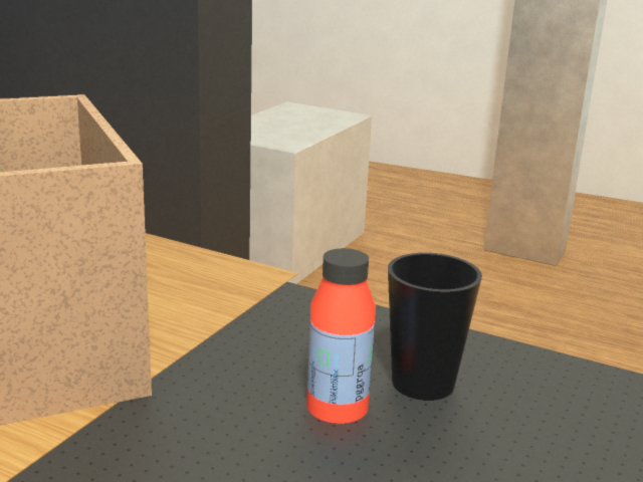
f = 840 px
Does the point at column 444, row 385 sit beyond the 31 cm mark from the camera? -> yes
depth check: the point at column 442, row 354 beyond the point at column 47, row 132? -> no
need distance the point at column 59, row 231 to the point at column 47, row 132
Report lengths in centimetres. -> 19.4
